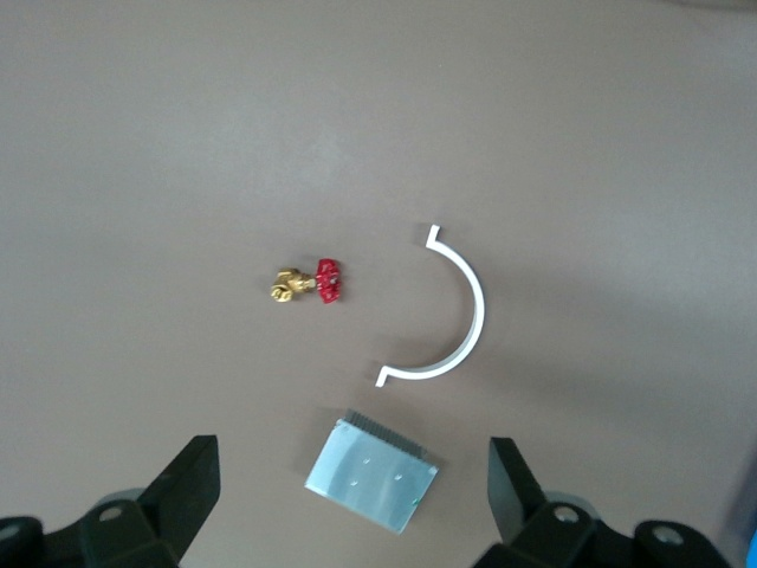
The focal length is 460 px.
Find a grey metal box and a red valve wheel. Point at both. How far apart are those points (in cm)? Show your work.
Grey metal box: at (369, 472), depth ≈ 54.0 cm
Red valve wheel: at (328, 283), depth ≈ 50.6 cm
Offset in the image plane ≈ 22.7 cm
Depth offset = 54.0 - 50.6 = 3.4 cm
Total distance = √(offset in the image plane² + depth offset²) = √(22.7² + 3.4²) = 23.0 cm
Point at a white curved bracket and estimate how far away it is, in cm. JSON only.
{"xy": [478, 312], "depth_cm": 51.9}
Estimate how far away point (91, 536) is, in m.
0.097
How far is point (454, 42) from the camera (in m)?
0.498
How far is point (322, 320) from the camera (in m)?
0.556
